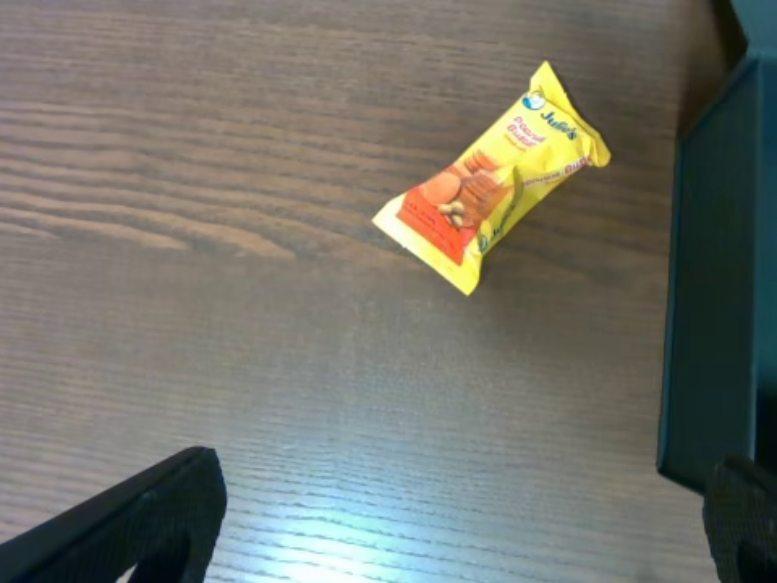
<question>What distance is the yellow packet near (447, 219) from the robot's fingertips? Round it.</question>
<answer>Approximately 18 cm.</answer>
